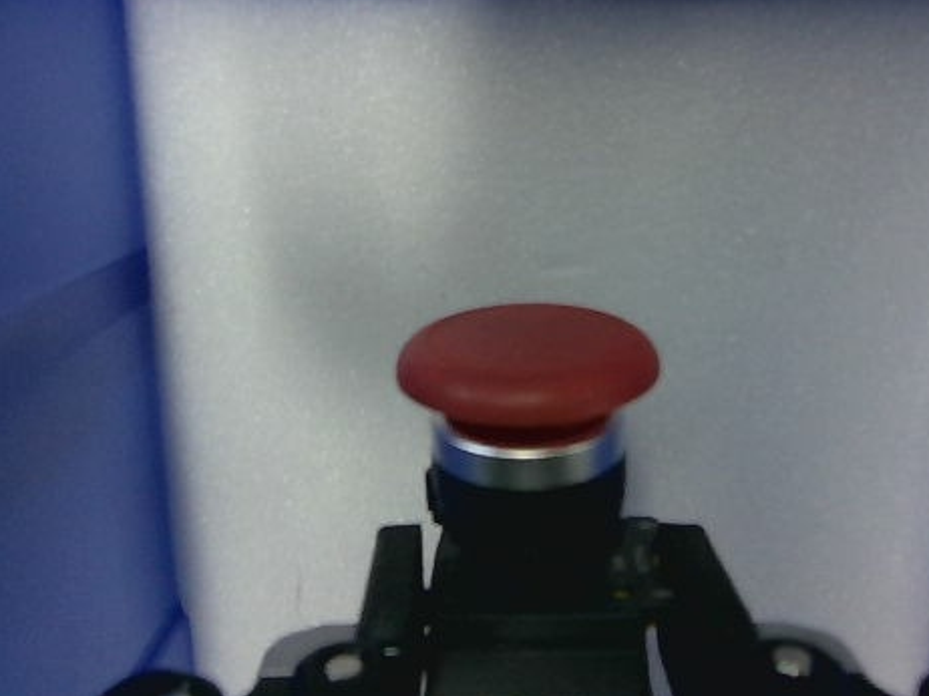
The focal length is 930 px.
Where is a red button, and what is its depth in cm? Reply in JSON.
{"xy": [513, 373], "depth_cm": 14.1}
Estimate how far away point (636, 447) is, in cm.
20.0
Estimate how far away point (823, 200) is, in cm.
18.8
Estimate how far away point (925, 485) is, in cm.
19.9
